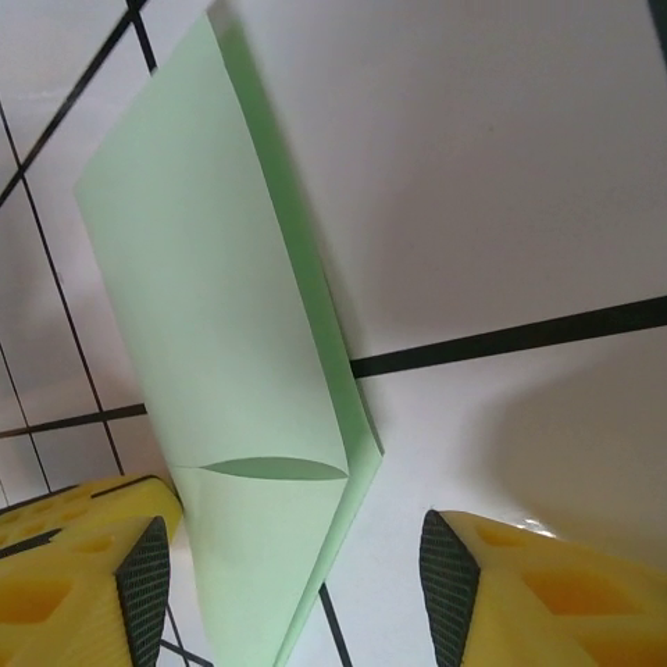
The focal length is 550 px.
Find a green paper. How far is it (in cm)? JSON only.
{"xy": [198, 218], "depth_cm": 14.0}
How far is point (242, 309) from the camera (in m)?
0.137
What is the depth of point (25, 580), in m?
0.070
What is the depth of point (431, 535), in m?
0.088
